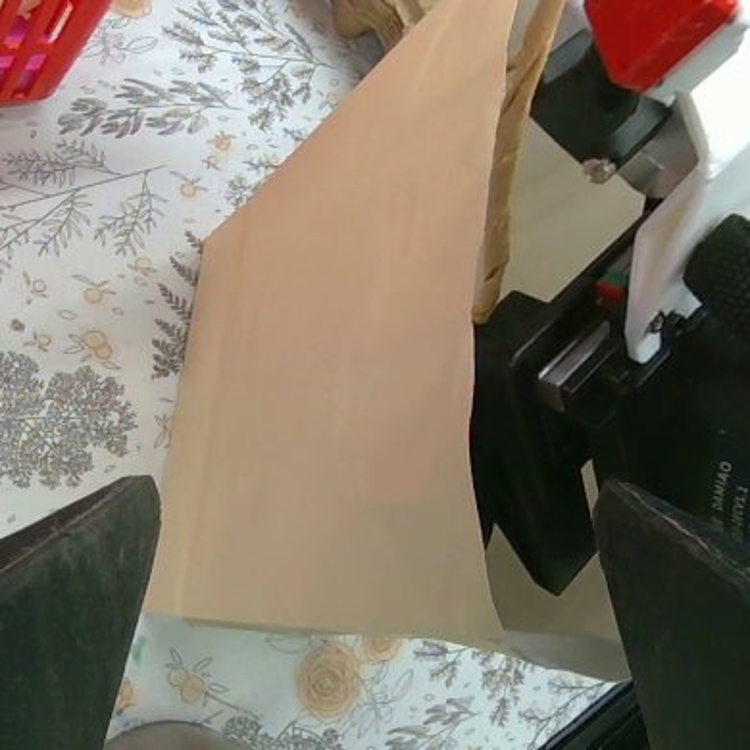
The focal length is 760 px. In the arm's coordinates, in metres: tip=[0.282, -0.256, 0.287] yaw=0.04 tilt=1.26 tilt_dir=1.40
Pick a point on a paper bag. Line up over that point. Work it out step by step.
Paper bag: at (320, 510)
Going straight down, the gripper lands at: (71, 587)
Gap right in the image: about 0.024 m
Gap up in the image: about 0.010 m
Image right, in the arm's axes = (cos(yaw), sin(yaw)) = (cos(0.04), sin(0.04)) = (0.999, 0.040)
Image up, in the arm's axes = (-sin(yaw), cos(yaw)) = (-0.040, 0.999)
Move = gap right * image right + gap up * image up = 0.024 * (0.999, 0.040) + 0.010 * (-0.040, 0.999) = (0.024, 0.011) m
Target = tip + move = (0.282, -0.256) + (0.024, 0.011) = (0.306, -0.245) m
Length of the move = sqrt(0.024^2 + 0.011^2) = 0.026 m
Lined up to begin with (within 0.02 m)? 0.026 >= 0.02, so no
